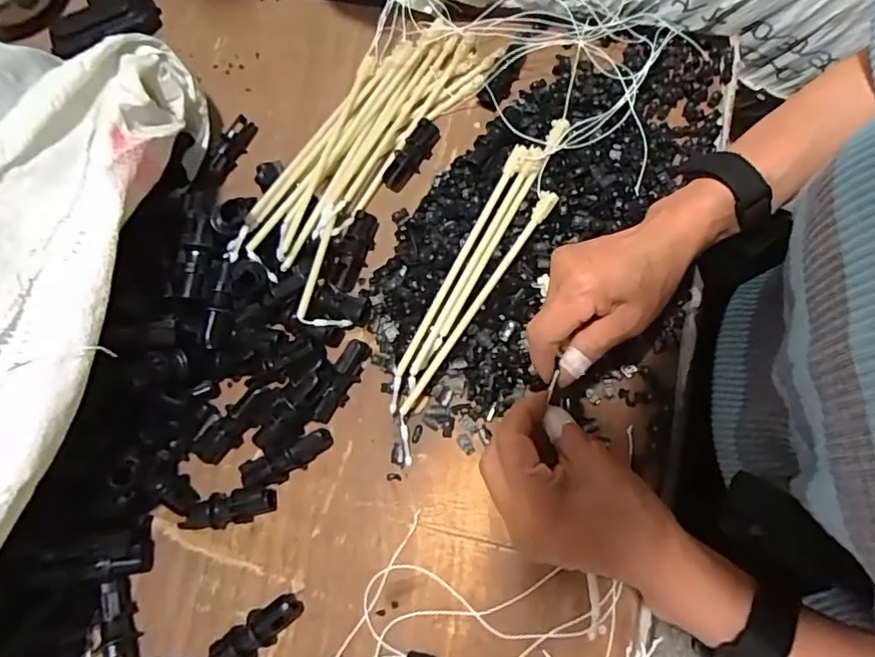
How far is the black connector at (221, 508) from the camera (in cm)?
40.9
